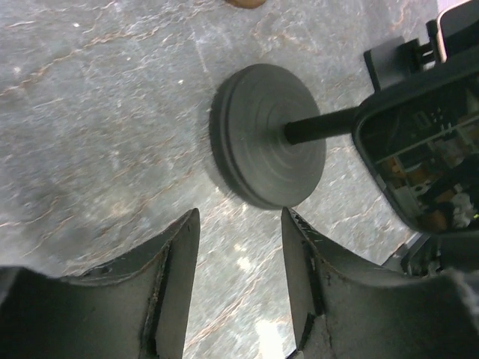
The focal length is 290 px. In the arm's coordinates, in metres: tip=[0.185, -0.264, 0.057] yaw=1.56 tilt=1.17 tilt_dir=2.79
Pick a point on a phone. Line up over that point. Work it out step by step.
Phone: at (458, 22)
Spot straight below the gripper: (193, 220)
Gap right in the image ≈ 0.252 m
Gap up in the image ≈ 0.205 m
Image right, in the arm's axes = (cos(yaw), sin(yaw)) = (cos(1.56), sin(1.56)) = (0.011, 1.000)
Image up, in the arm's axes = (-sin(yaw), cos(yaw)) = (-1.000, 0.011)
Move = gap right × image right + gap up × image up = 0.252 × (0.011, 1.000) + 0.205 × (-1.000, 0.011) = (-0.202, 0.254) m
Target = tip + move = (0.185, -0.264) + (-0.202, 0.254) = (-0.017, -0.010) m
Distance to move = √((-0.202)² + 0.254²) = 0.325 m
Lined up before moving (within 0.02 m)? 0.325 ≥ 0.02, so no
